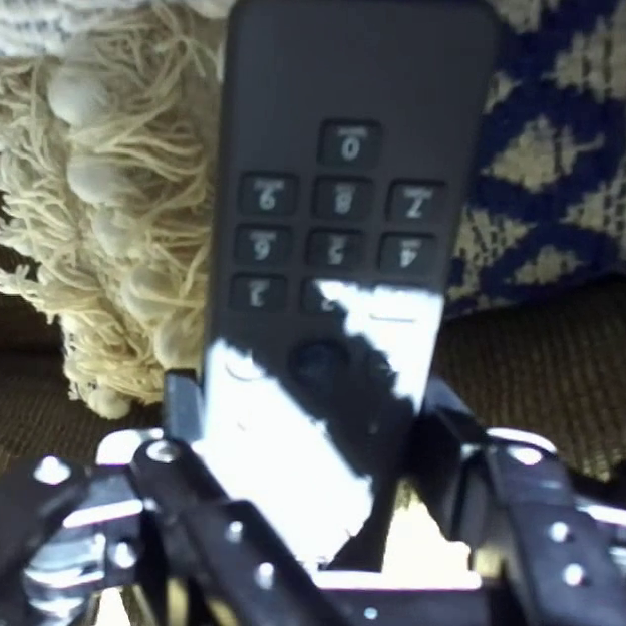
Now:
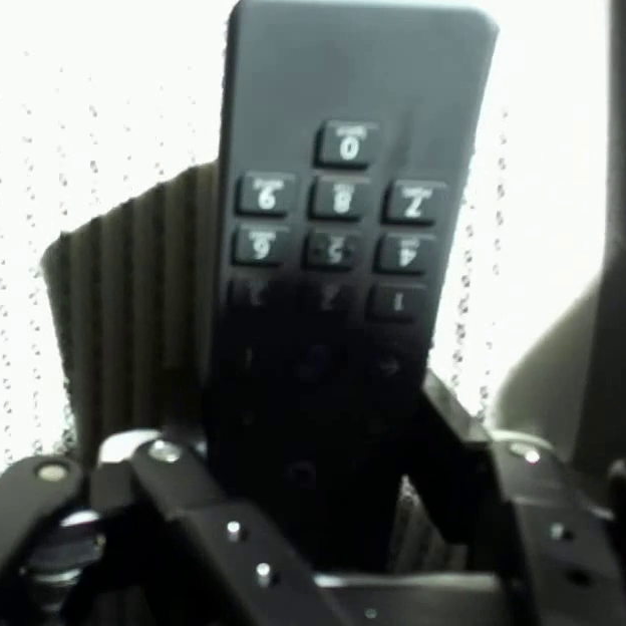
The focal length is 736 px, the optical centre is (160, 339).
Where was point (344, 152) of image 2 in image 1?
moved
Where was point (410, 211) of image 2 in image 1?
moved
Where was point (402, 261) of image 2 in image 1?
moved
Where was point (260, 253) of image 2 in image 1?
moved
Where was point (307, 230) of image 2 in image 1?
moved
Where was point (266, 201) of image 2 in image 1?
moved
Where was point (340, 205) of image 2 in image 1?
moved
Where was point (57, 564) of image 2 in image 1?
on the gripper
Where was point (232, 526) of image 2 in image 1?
on the gripper
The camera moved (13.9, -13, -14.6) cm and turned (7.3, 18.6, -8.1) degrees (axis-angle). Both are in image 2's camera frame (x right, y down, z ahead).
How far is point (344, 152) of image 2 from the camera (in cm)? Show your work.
In image 1: it moved, so can't triangulate
Estimated depth ≈ 12.9 cm
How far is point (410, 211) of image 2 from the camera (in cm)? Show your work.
In image 1: it moved, so can't triangulate
Estimated depth ≈ 13.2 cm
